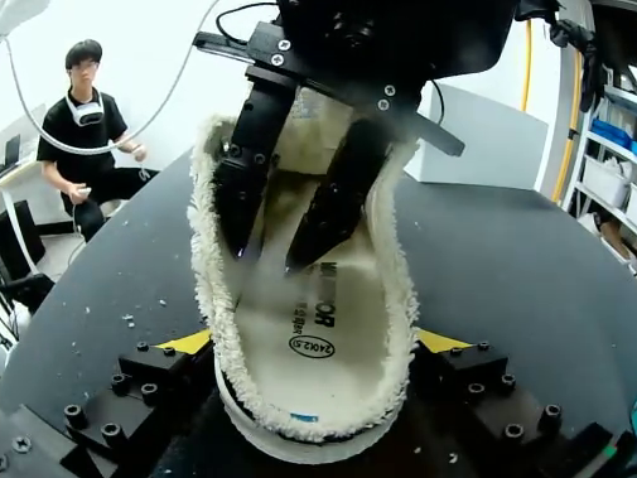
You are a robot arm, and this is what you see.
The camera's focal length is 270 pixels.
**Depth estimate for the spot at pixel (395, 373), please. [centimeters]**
The z-distance from the camera to the spot at pixel (395, 373) is 7.4cm.

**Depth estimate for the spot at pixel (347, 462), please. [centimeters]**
The z-distance from the camera to the spot at pixel (347, 462) is 7.5cm.

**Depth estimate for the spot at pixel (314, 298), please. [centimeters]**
The z-distance from the camera to the spot at pixel (314, 298) is 11.6cm.

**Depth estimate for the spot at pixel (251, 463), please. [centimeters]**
The z-distance from the camera to the spot at pixel (251, 463) is 7.2cm.

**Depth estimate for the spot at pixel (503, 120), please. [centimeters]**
The z-distance from the camera to the spot at pixel (503, 120) is 30.4cm.

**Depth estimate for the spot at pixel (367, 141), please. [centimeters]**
The z-distance from the camera to the spot at pixel (367, 141) is 10.9cm.

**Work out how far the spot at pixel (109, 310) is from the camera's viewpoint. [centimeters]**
The spot at pixel (109, 310) appears at a camera distance of 12.5cm.

